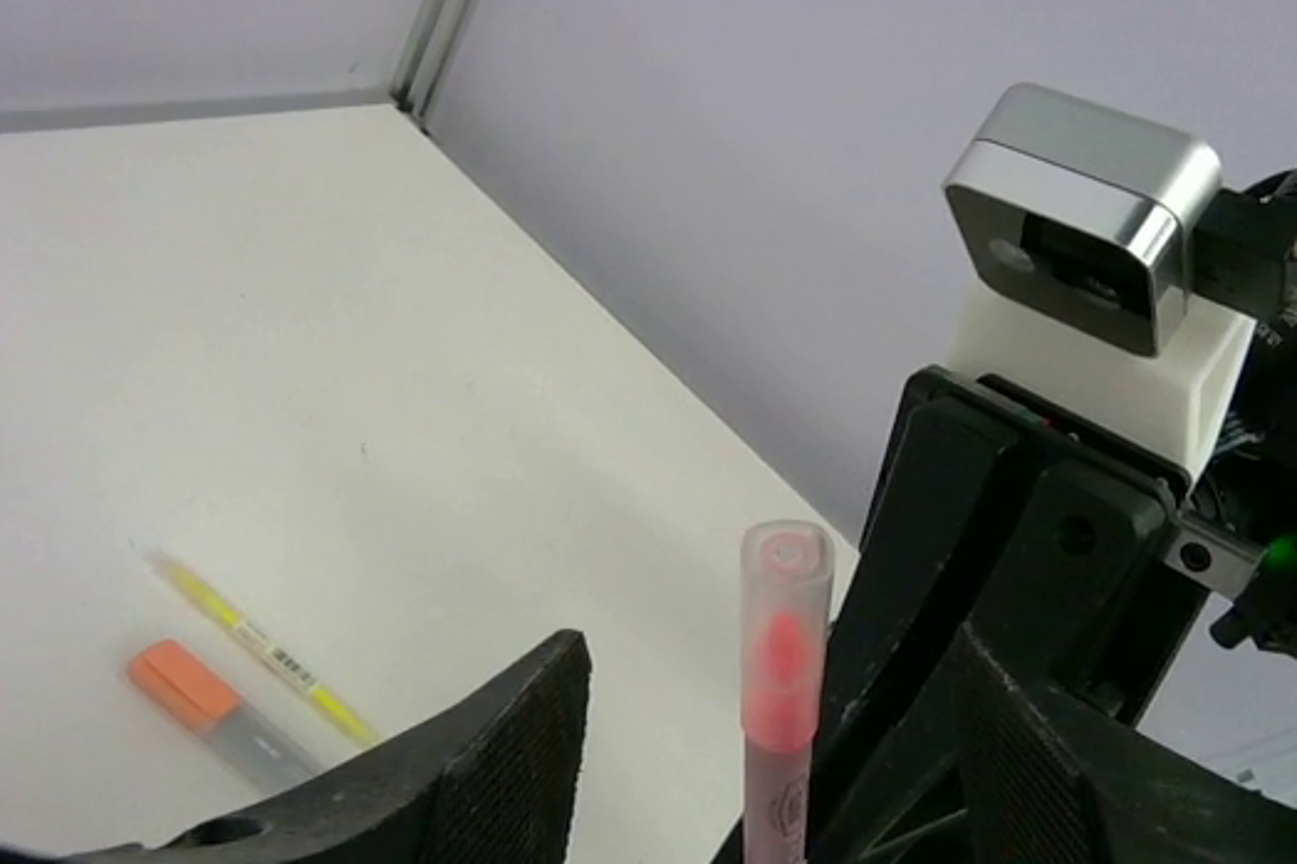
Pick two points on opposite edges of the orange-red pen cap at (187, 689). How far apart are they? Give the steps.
Real size ≈ 4.4 cm
Endpoints: (144, 652), (221, 719)
Size in pixels = √((221 - 144)² + (719 - 652)²) = 102 px
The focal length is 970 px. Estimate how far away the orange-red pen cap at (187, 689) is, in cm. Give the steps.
Depth = focal length · real size / size in pixels = 970 · 4.4 / 102 = 41.8 cm
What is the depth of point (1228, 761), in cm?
52.2
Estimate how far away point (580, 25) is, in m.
0.780
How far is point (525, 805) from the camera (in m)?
0.108
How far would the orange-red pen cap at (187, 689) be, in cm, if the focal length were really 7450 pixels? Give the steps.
Depth = focal length · real size / size in pixels = 7450 · 4.4 / 102 = 321.4 cm
